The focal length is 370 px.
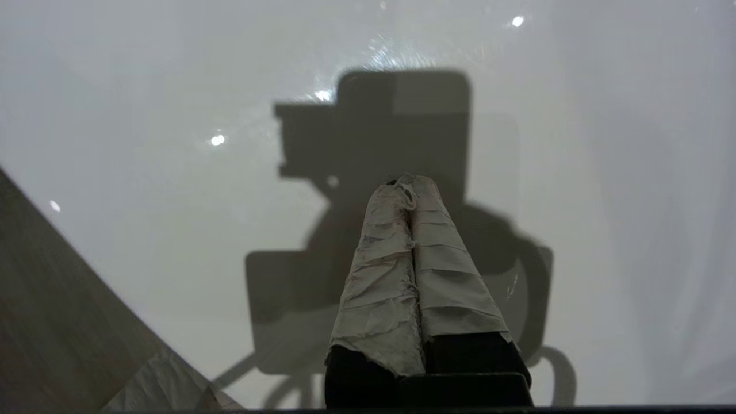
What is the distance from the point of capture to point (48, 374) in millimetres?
427

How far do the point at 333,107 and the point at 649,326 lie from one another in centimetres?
17.5

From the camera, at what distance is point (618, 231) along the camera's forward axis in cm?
15.8

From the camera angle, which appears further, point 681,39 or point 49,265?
point 49,265

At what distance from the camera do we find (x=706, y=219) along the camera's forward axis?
0.489ft

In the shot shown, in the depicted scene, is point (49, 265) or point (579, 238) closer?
point (579, 238)

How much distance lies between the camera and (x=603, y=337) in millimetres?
173

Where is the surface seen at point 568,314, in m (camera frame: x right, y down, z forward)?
(0.093, 0.047, 0.171)

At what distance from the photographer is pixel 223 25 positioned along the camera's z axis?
14.2 centimetres

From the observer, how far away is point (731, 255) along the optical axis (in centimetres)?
15.2

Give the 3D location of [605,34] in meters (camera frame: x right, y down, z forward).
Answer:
(0.089, -0.067, 0.137)

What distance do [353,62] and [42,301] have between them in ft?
1.75

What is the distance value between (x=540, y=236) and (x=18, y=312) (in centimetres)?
55.7

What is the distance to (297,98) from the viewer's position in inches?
5.67

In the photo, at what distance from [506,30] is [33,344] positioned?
1.876 feet

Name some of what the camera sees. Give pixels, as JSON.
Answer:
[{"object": "glossy lid", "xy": [173, 115]}]

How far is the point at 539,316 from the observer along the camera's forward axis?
17.1 cm
